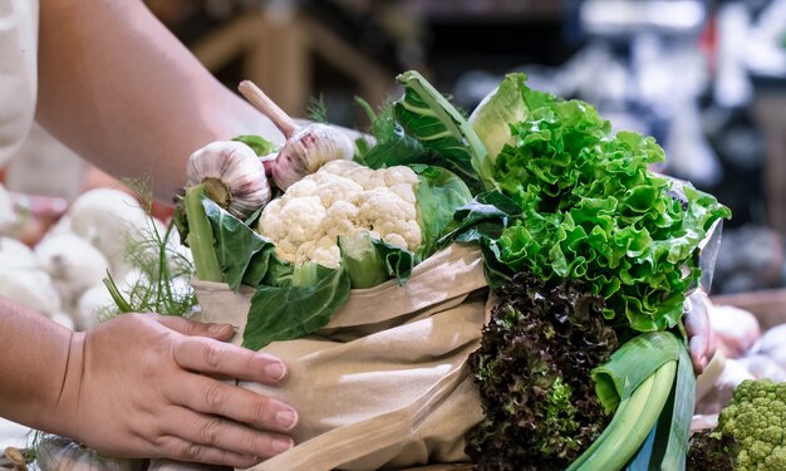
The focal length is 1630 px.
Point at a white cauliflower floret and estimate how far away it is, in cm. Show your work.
Location: (343, 211)
Endpoints: (259, 229), (414, 196)
Apparent size = √((414 - 259)² + (229 - 196)²) = 158 px
Real size ≈ 13.9 cm
Distance from the camera = focal length × real size / apparent size = 1630 × 13.9 / 158 = 143.4 cm
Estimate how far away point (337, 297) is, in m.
1.372
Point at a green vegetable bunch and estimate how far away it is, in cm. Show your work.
Location: (600, 210)
Endpoints: (507, 79), (683, 300)
Apparent size = √((683 - 507)² + (300 - 79)²) = 283 px
Real size ≈ 24.8 cm
Distance from the camera = focal length × real size / apparent size = 1630 × 24.8 / 283 = 142.8 cm
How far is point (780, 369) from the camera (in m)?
1.828
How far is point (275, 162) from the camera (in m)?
1.496
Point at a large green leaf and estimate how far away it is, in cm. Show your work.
Location: (442, 129)
Endpoints: (397, 77), (492, 187)
Apparent size = √((492 - 397)² + (187 - 77)²) = 145 px
Real size ≈ 13.3 cm
Distance from the camera = focal length × real size / apparent size = 1630 × 13.3 / 145 = 149.5 cm
